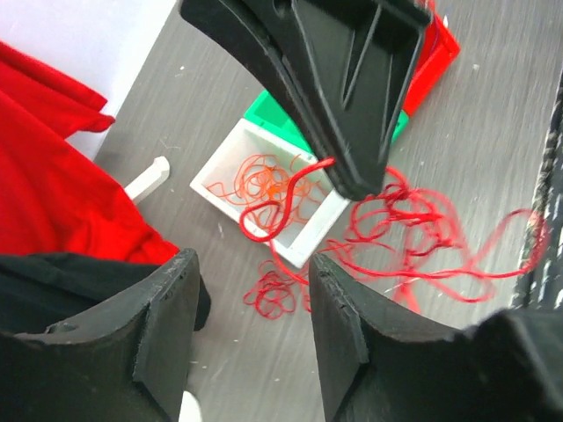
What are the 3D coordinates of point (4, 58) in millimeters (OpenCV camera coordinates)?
(-347, -192, 453)

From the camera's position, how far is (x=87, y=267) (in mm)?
288

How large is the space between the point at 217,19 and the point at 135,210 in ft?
1.467

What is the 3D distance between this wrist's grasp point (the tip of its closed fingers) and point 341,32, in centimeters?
10.3

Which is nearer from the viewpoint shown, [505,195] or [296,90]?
[296,90]

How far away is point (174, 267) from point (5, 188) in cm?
47.7

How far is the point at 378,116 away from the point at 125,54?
744mm

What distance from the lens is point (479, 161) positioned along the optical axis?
1.594 ft

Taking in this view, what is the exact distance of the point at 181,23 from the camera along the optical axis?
771 millimetres

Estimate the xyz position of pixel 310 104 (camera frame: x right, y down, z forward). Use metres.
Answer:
(0.011, -0.043, 0.152)

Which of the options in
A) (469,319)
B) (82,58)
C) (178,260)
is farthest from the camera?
(82,58)

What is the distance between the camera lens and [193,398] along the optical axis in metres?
0.475

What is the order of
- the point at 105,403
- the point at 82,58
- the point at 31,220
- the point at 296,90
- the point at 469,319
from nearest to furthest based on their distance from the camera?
the point at 105,403 → the point at 296,90 → the point at 469,319 → the point at 31,220 → the point at 82,58

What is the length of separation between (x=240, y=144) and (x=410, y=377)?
19.67 inches

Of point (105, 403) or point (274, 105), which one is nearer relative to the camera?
point (105, 403)

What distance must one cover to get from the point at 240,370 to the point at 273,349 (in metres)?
0.051

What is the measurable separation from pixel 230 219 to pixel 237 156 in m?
0.095

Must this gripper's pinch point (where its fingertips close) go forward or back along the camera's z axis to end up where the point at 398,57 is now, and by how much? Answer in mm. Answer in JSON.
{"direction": "forward", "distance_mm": 22}

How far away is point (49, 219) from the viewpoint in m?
0.542

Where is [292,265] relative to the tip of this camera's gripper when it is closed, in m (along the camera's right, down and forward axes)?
(0.026, 0.055, 0.362)

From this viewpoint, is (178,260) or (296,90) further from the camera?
(296,90)

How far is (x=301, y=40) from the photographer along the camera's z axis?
0.146 metres

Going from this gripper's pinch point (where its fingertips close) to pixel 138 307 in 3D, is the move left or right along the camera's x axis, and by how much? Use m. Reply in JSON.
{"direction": "left", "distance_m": 0.022}

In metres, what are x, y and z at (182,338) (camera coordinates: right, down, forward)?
(-0.031, 0.039, 0.115)

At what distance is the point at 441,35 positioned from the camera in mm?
504

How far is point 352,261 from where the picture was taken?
49.0 centimetres

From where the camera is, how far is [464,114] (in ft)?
1.683
